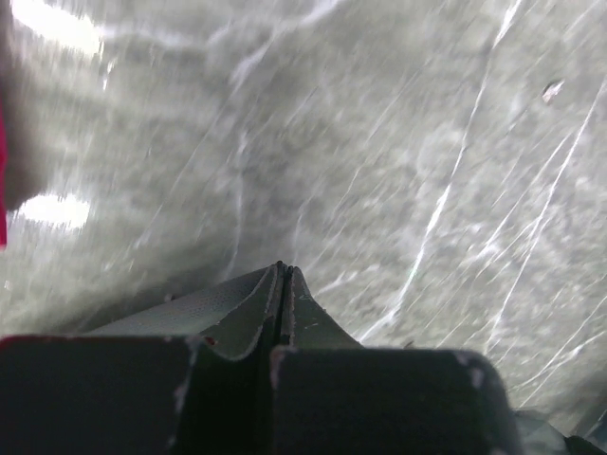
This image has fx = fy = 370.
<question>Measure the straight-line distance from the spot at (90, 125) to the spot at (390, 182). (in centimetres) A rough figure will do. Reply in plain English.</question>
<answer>In the real scene, the spot at (90, 125) and the spot at (390, 182) are separated by 15 centimeters, point to point.</answer>
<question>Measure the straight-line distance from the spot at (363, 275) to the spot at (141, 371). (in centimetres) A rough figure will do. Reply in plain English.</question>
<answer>In the real scene, the spot at (363, 275) and the spot at (141, 371) are separated by 21 centimeters, point to point.</answer>
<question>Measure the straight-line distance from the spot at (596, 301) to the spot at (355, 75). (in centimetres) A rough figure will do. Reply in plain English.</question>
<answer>In the real scene, the spot at (596, 301) and the spot at (355, 75) are separated by 35 centimeters, point to point.</answer>
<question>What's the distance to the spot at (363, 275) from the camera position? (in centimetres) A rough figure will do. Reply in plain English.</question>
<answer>The spot at (363, 275) is at a depth of 23 centimeters.</answer>
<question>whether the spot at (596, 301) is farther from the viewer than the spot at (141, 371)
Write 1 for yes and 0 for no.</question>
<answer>1</answer>
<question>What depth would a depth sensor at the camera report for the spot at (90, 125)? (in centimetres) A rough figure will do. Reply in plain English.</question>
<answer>From where the picture was taken, the spot at (90, 125) is about 15 centimeters away.</answer>
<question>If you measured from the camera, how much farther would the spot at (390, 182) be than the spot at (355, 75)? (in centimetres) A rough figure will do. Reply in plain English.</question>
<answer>Taking the spot at (355, 75) as the reference, the spot at (390, 182) is farther away by 3 centimeters.</answer>
